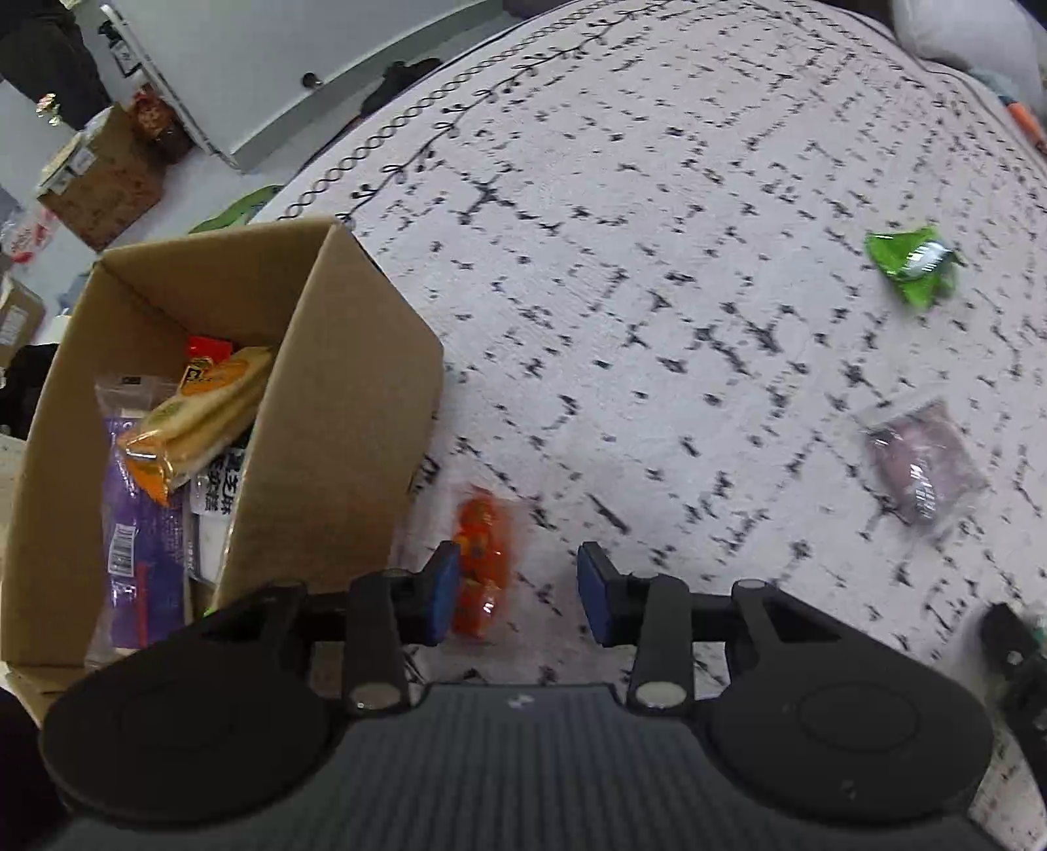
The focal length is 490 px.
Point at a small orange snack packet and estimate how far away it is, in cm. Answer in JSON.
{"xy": [482, 557], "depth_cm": 17.3}
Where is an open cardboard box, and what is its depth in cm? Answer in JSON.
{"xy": [353, 392], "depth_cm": 13.2}
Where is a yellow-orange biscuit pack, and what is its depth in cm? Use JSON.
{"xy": [195, 419], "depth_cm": 15.3}
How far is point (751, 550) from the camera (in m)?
0.162
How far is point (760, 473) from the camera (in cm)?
16.9
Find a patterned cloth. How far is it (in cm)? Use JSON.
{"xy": [654, 196], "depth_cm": 21.0}
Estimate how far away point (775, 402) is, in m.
0.175
